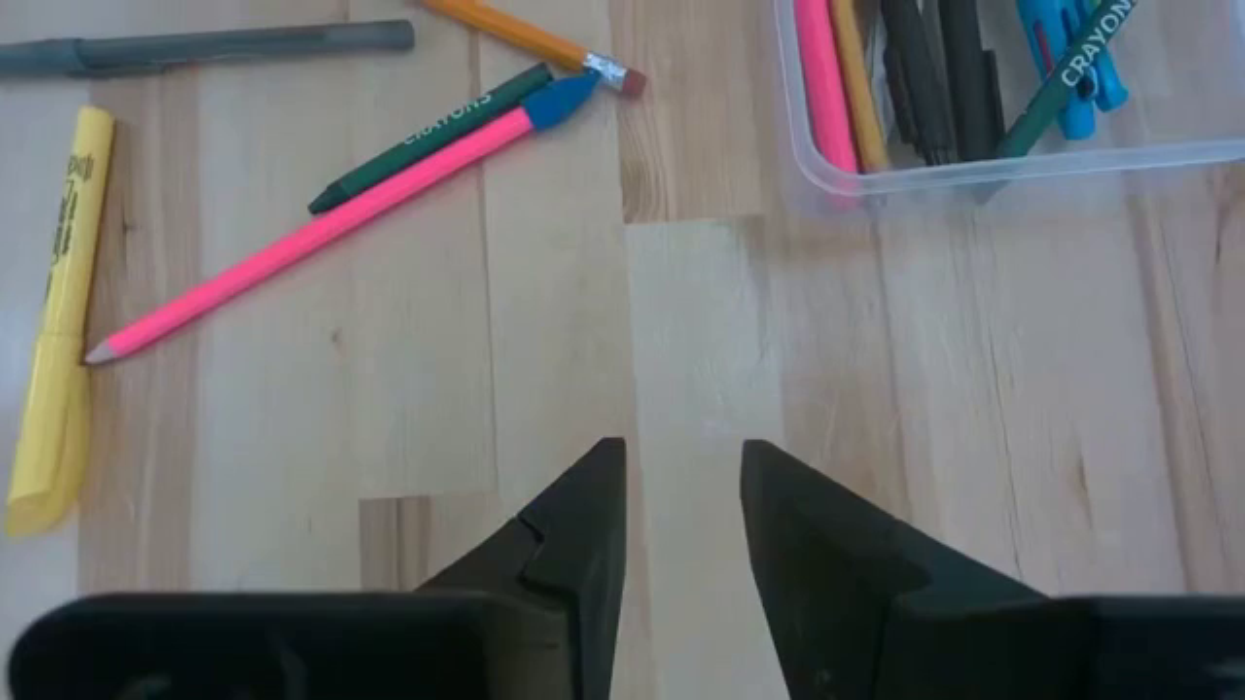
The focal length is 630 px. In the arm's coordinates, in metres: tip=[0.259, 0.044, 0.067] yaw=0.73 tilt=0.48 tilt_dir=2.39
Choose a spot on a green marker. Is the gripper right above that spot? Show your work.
Green marker: at (498, 100)
Where the gripper would land: (673, 448)
Offset right in the image ≈ -0.054 m
Offset up in the image ≈ 0.109 m
Image right, in the arm's axes = (cos(yaw), sin(yaw)) = (cos(0.73), sin(0.73)) = (0.745, 0.667)
Image up, in the arm's axes = (-sin(yaw), cos(yaw)) = (-0.667, 0.745)
Move = offset right · image right + offset up · image up = -0.054 · (0.745, 0.667) + 0.109 · (-0.667, 0.745) = (-0.113, 0.045) m
Target = tip + move = (0.259, 0.044) + (-0.113, 0.045) = (0.146, 0.089) m
Distance to move = √((-0.113)² + 0.045²) = 0.122 m
Lined up (within 0.02 m)? 0.122 ≥ 0.02, so no
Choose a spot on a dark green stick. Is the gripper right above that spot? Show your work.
Dark green stick: at (1078, 61)
Where the gripper would land: (673, 448)
Offset right in the image ≈ 0.116 m
Offset up in the image ≈ 0.111 m
Image right, in the arm's axes = (cos(yaw), sin(yaw)) = (cos(0.73), sin(0.73)) = (0.745, 0.667)
Image up, in the arm's axes = (-sin(yaw), cos(yaw)) = (-0.667, 0.745)
Move = offset right · image right + offset up · image up = 0.116 · (0.745, 0.667) + 0.111 · (-0.667, 0.745) = (0.012, 0.160) m
Target = tip + move = (0.259, 0.044) + (0.012, 0.160) = (0.271, 0.204) m
Distance to move = √(0.012² + 0.160²) = 0.160 m
Lined up (within 0.02 m)? 0.160 ≥ 0.02, so no
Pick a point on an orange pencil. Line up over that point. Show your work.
Orange pencil: at (625, 74)
Where the gripper would land: (673, 448)
Offset right in the image ≈ -0.014 m
Offset up in the image ≈ 0.117 m
Image right, in the arm's axes = (cos(yaw), sin(yaw)) = (cos(0.73), sin(0.73)) = (0.745, 0.667)
Image up, in the arm's axes = (-sin(yaw), cos(yaw)) = (-0.667, 0.745)
Move = offset right · image right + offset up · image up = -0.014 · (0.745, 0.667) + 0.117 · (-0.667, 0.745) = (-0.088, 0.078) m
Target = tip + move = (0.259, 0.044) + (-0.088, 0.078) = (0.171, 0.122) m
Distance to move = √((-0.088)² + 0.078²) = 0.118 m
Lined up before the move (within 0.02 m)? 0.118 ≥ 0.02, so no
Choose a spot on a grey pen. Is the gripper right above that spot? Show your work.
Grey pen: at (137, 55)
Where the gripper would land: (673, 448)
Offset right in the image ≈ -0.180 m
Offset up in the image ≈ 0.130 m
Image right, in the arm's axes = (cos(yaw), sin(yaw)) = (cos(0.73), sin(0.73)) = (0.745, 0.667)
Image up, in the arm's axes = (-sin(yaw), cos(yaw)) = (-0.667, 0.745)
Move = offset right · image right + offset up · image up = -0.180 · (0.745, 0.667) + 0.130 · (-0.667, 0.745) = (-0.221, -0.023) m
Target = tip + move = (0.259, 0.044) + (-0.221, -0.023) = (0.038, 0.021) m
Distance to move = √((-0.221)² + (-0.023)²) = 0.222 m
Lined up (within 0.02 m)? 0.222 ≥ 0.02, so no
